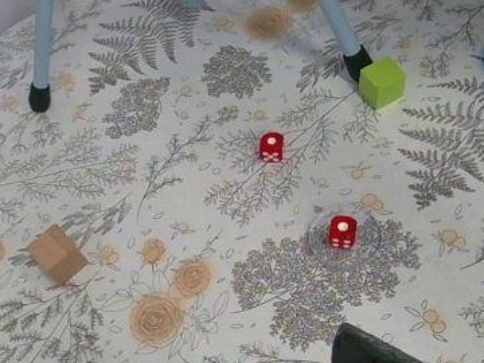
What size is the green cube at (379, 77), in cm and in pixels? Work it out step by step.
Physical size ≈ 3.4 cm
Edge pixels: (372, 63), (392, 103)
Size in the image = √((392 - 372)² + (103 - 63)²) = 45 px
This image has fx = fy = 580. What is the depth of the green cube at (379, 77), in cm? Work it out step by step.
Distance from the camera = focal length × physical size / size in the image = 580 × 3.4 / 45 = 43.8 cm
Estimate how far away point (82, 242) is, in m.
0.468
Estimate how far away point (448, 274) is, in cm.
38.8
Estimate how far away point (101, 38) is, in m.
0.560
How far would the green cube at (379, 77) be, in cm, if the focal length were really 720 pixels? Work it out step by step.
Distance from the camera = focal length × physical size / size in the image = 720 × 3.4 / 45 = 54.4 cm
